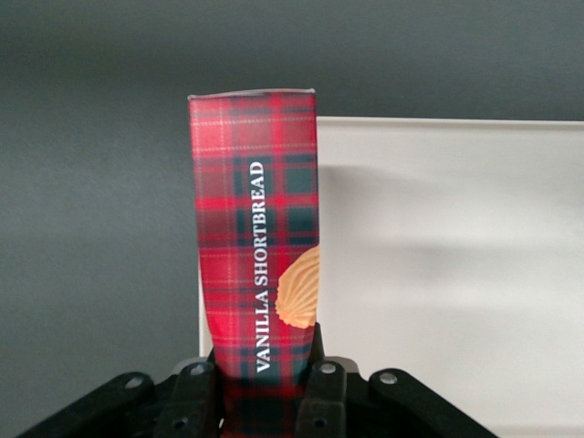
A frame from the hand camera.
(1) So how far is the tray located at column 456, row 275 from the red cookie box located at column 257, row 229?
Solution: Just about 0.246 meters.
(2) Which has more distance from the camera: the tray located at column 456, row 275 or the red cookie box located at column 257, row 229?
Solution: The tray, by depth.
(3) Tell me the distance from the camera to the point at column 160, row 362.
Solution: It's about 0.301 meters away.
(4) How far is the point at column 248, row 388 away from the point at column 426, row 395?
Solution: 0.057 meters or so.
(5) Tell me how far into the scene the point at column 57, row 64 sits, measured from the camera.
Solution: It's about 0.289 meters away.
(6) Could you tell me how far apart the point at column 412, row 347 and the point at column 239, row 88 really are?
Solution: About 0.264 meters apart.
